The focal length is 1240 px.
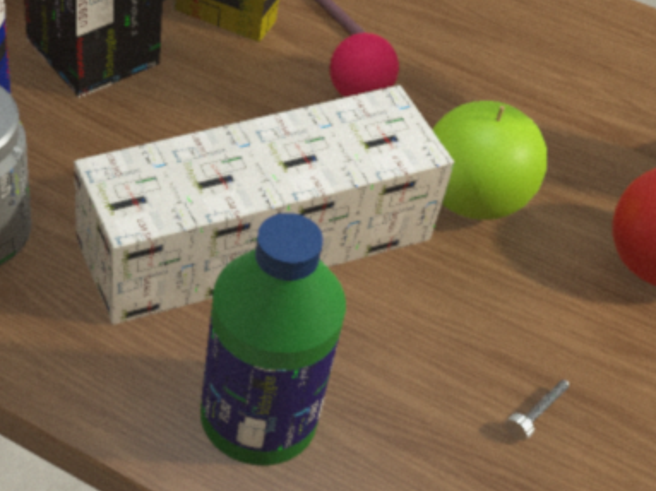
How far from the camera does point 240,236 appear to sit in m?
0.692

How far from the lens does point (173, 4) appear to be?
2.911 ft

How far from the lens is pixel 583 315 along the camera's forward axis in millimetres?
756

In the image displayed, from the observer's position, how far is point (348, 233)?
0.735 m

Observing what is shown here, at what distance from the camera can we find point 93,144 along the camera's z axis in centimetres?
79.4

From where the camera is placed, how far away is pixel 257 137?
71.9 centimetres

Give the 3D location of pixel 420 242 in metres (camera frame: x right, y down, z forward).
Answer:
(0.056, -0.002, 0.775)

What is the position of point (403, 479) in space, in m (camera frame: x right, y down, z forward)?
(0.040, 0.124, 0.663)

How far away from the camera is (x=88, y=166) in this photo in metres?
0.686

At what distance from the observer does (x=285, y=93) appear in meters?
0.849

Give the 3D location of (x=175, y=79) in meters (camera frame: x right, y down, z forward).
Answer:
(-0.104, -0.113, 0.844)

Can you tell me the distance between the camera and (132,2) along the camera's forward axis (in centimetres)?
79.3
